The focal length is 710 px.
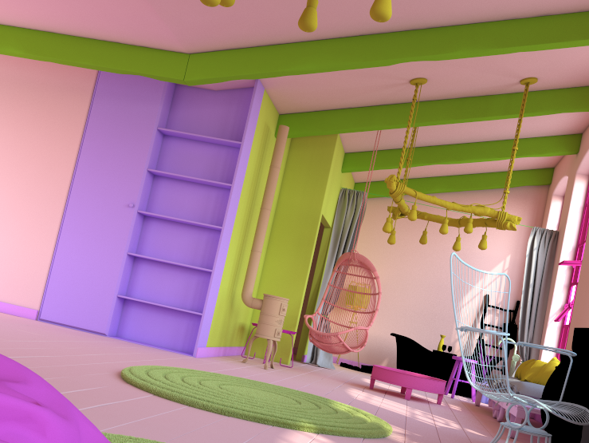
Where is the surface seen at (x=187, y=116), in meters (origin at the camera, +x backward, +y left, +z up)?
(-8.08, 1.20, 1.17)

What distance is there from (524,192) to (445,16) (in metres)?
6.67

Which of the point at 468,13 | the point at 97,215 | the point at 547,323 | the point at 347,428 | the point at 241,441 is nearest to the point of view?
the point at 241,441

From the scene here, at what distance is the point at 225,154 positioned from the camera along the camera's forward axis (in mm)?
7928

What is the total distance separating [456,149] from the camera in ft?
34.6

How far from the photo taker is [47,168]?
799 centimetres

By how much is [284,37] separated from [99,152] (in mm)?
2528

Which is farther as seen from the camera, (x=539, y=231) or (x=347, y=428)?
(x=539, y=231)

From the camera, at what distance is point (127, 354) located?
20.4 ft

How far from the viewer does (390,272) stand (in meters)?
12.6

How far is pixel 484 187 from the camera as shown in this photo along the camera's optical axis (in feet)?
40.7

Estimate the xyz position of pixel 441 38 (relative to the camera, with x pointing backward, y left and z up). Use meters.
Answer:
(-6.68, -1.37, 1.70)

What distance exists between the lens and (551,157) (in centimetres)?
1160

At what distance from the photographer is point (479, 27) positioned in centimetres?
664

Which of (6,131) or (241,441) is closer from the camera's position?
(241,441)

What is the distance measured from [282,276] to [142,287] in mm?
2330

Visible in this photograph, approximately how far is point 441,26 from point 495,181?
20.3ft

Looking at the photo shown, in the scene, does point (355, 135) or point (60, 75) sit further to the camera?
point (355, 135)

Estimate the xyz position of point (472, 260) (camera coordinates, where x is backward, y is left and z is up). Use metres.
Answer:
(-12.40, -3.13, -0.69)

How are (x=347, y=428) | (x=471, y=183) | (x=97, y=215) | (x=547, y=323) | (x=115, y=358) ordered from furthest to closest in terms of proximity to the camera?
(x=471, y=183) → (x=547, y=323) → (x=97, y=215) → (x=115, y=358) → (x=347, y=428)

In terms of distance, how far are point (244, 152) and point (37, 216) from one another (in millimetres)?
2417

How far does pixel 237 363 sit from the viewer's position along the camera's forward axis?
25.6 feet

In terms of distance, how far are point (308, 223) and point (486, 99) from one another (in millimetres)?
2804
